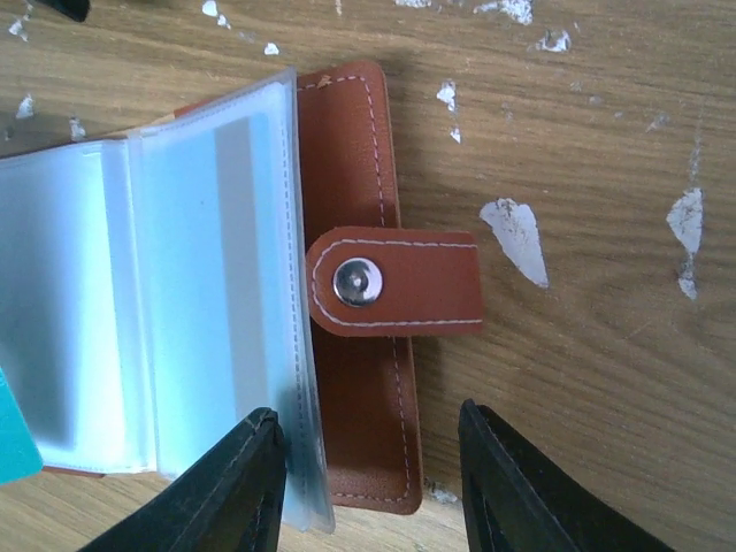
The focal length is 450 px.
Along the approach vector, what's the offset from the TCP to the teal-green credit card?
=> Close to 1.7 centimeters.
Before approaching the teal-green credit card, how far must I move horizontally and vertically to be lined up?
=> 9.7 centimeters to the left and 2.9 centimeters down.
